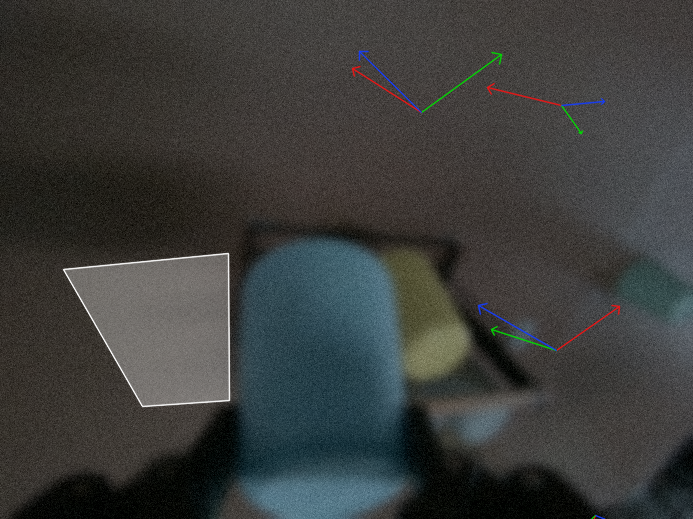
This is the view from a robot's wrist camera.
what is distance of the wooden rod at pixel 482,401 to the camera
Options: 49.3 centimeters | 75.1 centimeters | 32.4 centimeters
32.4 centimeters
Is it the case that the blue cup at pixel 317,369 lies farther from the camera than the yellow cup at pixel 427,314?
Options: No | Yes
No
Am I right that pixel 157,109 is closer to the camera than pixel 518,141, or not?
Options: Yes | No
Yes
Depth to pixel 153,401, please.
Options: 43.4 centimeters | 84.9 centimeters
43.4 centimeters
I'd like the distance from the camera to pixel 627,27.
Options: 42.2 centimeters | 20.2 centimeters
42.2 centimeters
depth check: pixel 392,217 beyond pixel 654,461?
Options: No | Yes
No
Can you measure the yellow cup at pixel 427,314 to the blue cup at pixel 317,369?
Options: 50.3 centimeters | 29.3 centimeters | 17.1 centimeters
17.1 centimeters
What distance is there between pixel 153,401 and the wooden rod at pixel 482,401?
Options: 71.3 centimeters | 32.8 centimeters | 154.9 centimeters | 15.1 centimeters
32.8 centimeters
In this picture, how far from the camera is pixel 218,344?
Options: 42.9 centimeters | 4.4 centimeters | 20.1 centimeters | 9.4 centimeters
42.9 centimeters
